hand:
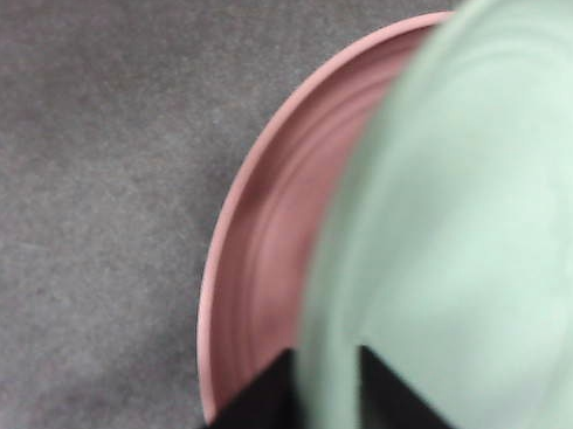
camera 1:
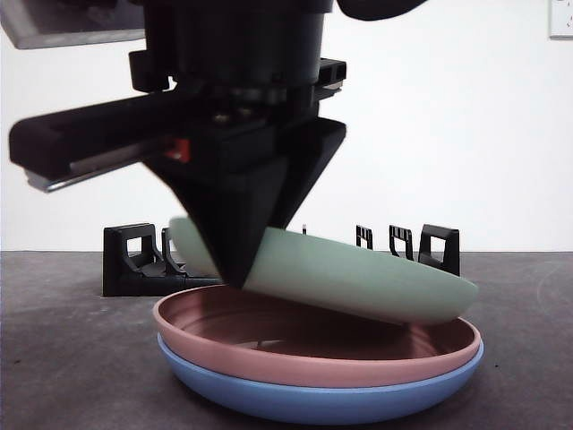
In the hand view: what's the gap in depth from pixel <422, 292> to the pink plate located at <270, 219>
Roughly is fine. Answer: About 30 millimetres.
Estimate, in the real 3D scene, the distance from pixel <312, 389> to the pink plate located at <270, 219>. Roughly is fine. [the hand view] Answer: About 62 millimetres.
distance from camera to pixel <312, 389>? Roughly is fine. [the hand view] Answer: About 106 millimetres.
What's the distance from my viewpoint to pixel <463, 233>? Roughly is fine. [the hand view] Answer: About 131 millimetres.
